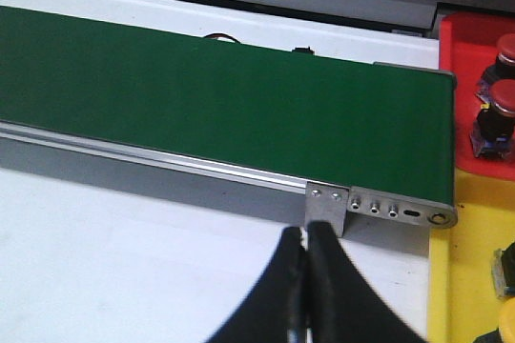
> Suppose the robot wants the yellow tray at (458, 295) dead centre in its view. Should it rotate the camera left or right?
Right.
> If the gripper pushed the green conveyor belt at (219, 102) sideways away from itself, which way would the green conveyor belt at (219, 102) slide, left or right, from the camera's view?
Left.
